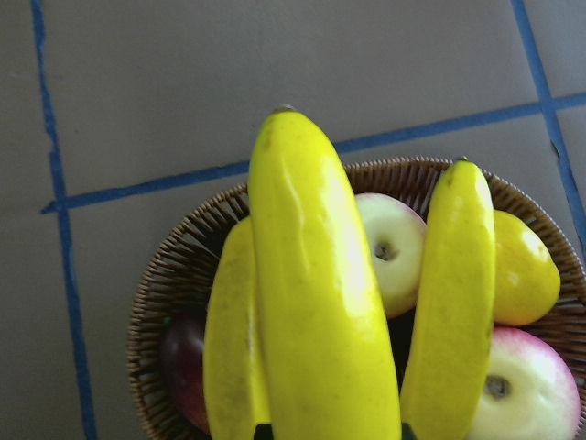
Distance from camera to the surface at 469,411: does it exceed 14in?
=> No.
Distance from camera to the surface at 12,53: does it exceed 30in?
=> No.
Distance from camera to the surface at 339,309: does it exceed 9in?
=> No.
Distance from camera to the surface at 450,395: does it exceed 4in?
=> Yes.
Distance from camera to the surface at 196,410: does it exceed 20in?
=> No.
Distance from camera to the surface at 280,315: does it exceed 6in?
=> No.
